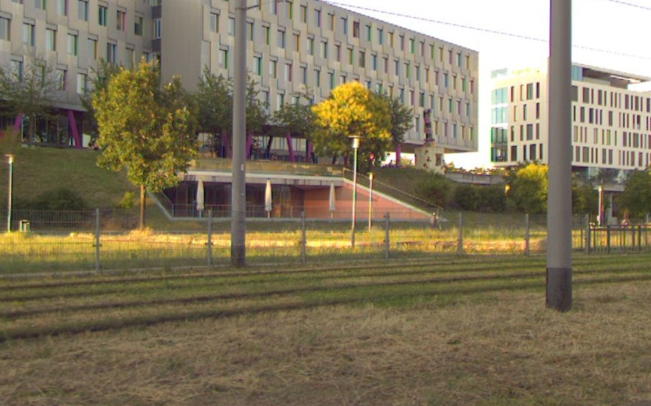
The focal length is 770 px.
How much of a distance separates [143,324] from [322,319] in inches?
79.3

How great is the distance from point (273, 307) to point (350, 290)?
5.87 feet

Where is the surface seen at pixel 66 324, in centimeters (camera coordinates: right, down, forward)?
(-285, 128, 829)

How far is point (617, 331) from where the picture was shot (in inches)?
342

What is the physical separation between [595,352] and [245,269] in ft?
27.4

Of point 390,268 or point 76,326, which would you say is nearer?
point 76,326

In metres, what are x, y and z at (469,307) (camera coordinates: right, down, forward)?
(1.76, 1.24, 9.67)

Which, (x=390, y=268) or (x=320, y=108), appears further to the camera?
(x=320, y=108)

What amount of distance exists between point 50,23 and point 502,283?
72.9 m

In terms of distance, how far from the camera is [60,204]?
49.4 m

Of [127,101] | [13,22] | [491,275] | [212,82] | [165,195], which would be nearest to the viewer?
[491,275]

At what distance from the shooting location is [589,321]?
9.25m

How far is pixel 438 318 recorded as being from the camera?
8.93 m

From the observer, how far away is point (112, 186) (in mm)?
57508

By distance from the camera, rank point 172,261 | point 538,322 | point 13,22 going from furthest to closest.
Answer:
point 13,22
point 172,261
point 538,322

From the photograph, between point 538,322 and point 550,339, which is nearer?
point 550,339

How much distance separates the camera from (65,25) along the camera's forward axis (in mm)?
77628

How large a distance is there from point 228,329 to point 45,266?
7.82 meters

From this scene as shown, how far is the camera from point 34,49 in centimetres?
6541

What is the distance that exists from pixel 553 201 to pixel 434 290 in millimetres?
2092

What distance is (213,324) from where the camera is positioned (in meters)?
8.28

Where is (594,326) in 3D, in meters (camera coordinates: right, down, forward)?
(3.03, 1.35, 8.94)

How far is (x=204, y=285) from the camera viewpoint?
11.8 meters
